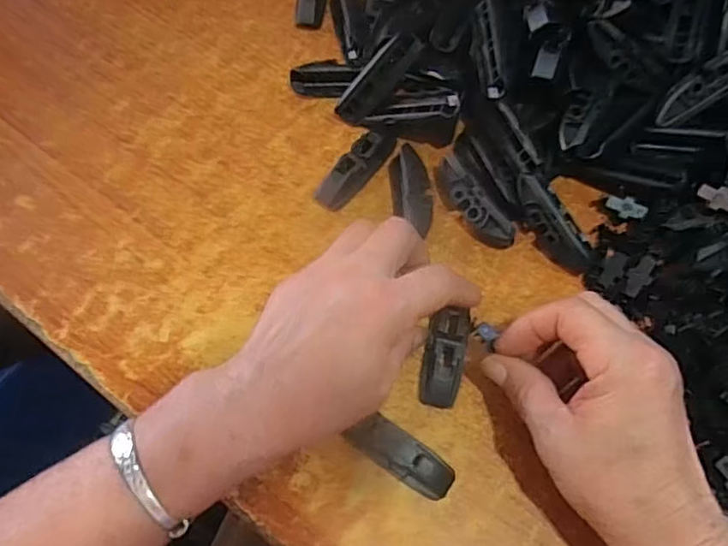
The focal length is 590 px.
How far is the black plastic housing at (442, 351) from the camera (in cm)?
34.3
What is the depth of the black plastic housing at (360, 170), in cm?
39.3
